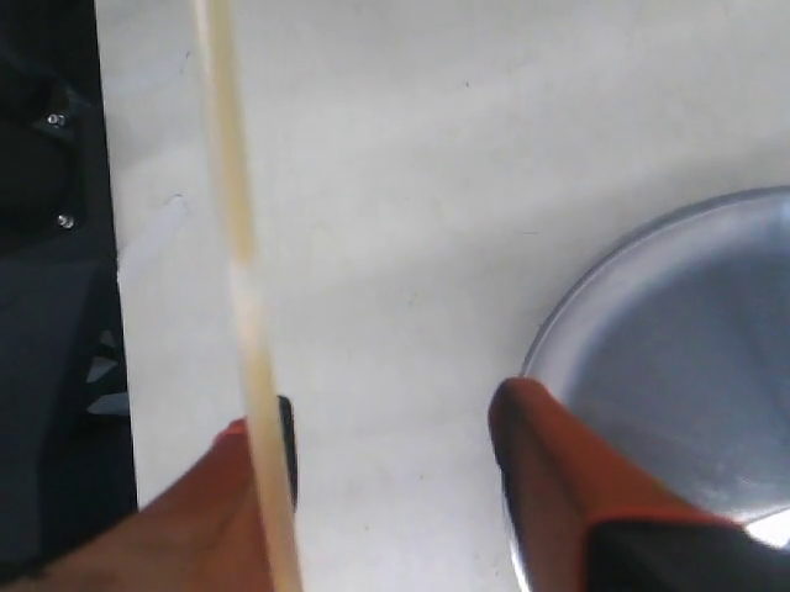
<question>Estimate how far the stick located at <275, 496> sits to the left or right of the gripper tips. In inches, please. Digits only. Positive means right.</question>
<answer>-0.8</answer>
